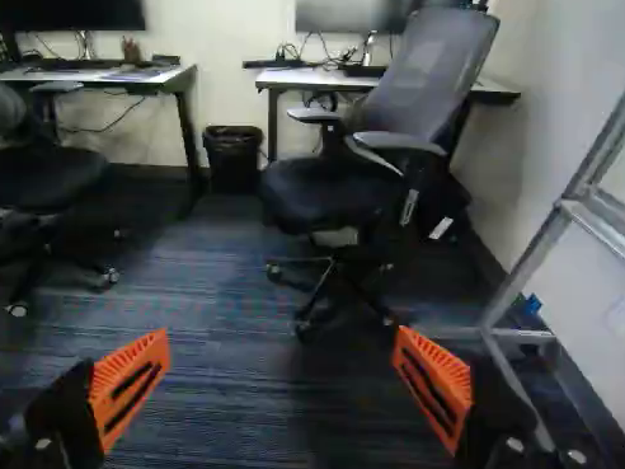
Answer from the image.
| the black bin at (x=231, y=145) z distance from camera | 1.9 m |
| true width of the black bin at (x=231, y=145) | 0.3 m |
